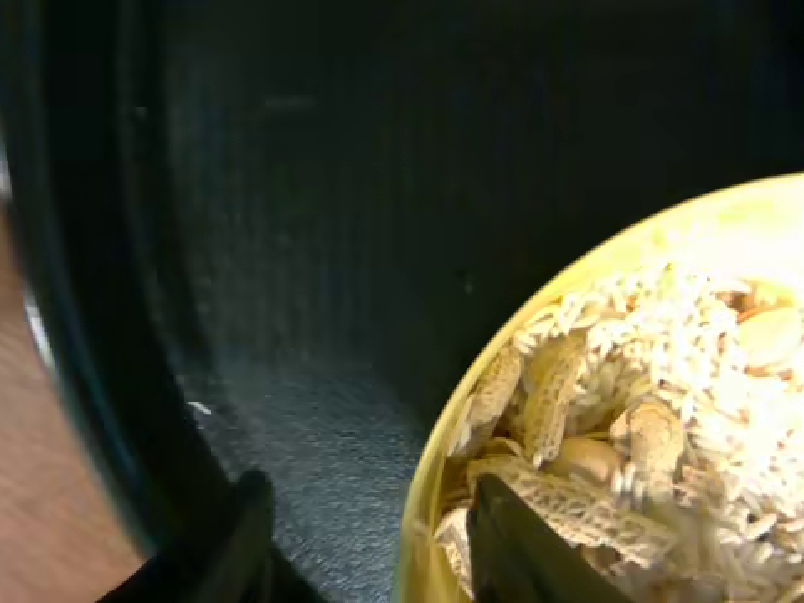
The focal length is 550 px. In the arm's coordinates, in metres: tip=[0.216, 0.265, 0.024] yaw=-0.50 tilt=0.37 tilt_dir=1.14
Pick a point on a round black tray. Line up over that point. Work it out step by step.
Round black tray: at (255, 252)
Where the gripper would land: (370, 441)
Offset right in the picture ≈ -0.027 m
Offset up in the picture ≈ 0.045 m
Picture right, in the arm's axes = (cos(yaw), sin(yaw)) = (cos(-0.50), sin(-0.50)) = (0.878, -0.479)
Picture up, in the arm's axes = (-sin(yaw), cos(yaw)) = (0.479, 0.878)
Move = offset right × picture right + offset up × picture up = -0.027 × (0.878, -0.479) + 0.045 × (0.479, 0.878) = (-0.002, 0.052) m
Target = tip + move = (0.216, 0.265) + (-0.002, 0.052) = (0.214, 0.317) m
Length of the move = √((-0.002)² + 0.052²) = 0.052 m
Lined up before moving (within 0.02 m)? 0.052 ≥ 0.02, so no
